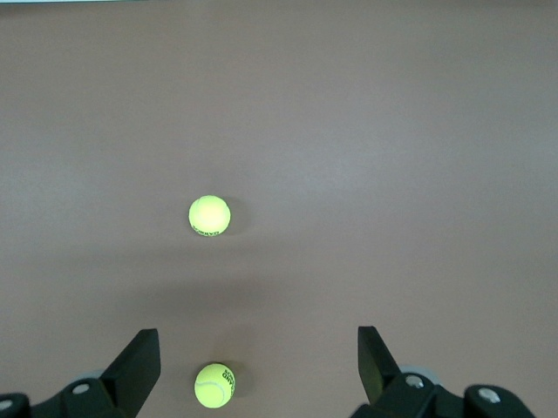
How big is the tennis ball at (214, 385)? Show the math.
Real span: about 6.7 cm
Opposite edges: (200, 371), (229, 400)
Span in pixels = sqrt((229 - 200)^2 + (400 - 371)^2) = 41 px
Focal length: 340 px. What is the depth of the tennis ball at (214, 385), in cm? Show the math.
Distance = focal length * real span / span in pixels = 340 * 6.7 / 41 = 55.6 cm
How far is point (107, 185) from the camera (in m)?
0.588
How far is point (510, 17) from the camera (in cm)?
59.0
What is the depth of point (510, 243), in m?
0.602
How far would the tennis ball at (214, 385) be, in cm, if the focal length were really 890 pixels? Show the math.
Distance = focal length * real span / span in pixels = 890 * 6.7 / 41 = 145.4 cm
